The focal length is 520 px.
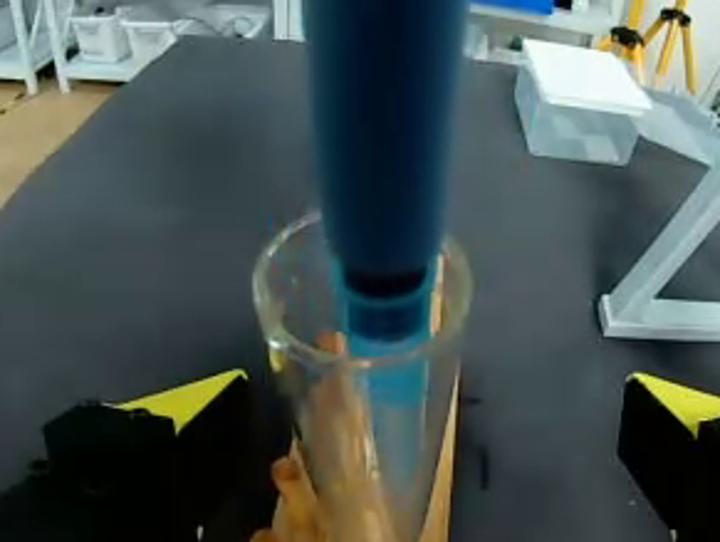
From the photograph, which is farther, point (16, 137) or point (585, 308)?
point (16, 137)

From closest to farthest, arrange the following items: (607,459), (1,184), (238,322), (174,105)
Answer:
1. (607,459)
2. (238,322)
3. (174,105)
4. (1,184)

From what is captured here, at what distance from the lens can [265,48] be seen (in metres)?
0.601

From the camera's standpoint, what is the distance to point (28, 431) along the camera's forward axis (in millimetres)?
241

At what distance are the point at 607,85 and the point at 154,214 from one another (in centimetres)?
40.0

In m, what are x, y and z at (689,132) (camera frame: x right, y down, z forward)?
(0.327, -0.132, 0.434)

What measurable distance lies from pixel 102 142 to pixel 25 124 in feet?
6.488

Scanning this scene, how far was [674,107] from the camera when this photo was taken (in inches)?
19.06

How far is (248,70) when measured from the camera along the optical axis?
0.552 m

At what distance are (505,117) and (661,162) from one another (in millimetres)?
165

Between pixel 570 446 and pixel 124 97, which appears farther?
pixel 124 97

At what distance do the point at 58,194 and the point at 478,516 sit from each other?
38.8cm

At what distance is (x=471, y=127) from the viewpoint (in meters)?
0.471

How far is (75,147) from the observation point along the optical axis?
0.435 m

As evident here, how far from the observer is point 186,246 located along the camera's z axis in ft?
1.151

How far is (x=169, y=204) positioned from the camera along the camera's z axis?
1.250 feet

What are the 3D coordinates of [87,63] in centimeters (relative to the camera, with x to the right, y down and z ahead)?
(-129.3, -88.6, 203.8)

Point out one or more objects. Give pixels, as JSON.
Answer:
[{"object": "test tube", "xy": [360, 347]}]
